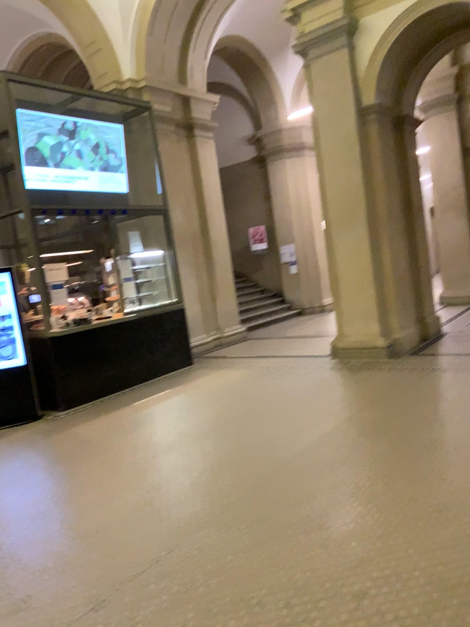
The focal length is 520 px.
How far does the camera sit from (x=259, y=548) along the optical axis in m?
2.65

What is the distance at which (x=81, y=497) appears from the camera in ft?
11.8

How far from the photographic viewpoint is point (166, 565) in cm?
261

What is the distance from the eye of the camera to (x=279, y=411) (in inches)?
195

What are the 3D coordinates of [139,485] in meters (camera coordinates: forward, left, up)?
(3.67, 0.67, -1.26)

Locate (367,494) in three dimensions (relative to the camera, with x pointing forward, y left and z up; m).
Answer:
(3.07, -0.79, -1.11)

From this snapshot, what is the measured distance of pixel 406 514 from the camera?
279cm

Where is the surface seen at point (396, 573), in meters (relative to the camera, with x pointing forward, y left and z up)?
(2.29, -0.72, -1.17)

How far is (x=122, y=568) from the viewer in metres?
2.64

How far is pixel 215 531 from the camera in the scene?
2.90 m

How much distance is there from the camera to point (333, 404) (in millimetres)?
4965

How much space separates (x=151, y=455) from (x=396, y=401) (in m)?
2.23

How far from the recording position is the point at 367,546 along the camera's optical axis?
99.9 inches

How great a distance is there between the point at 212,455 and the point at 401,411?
167 cm

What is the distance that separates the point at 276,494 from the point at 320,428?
1.22 metres
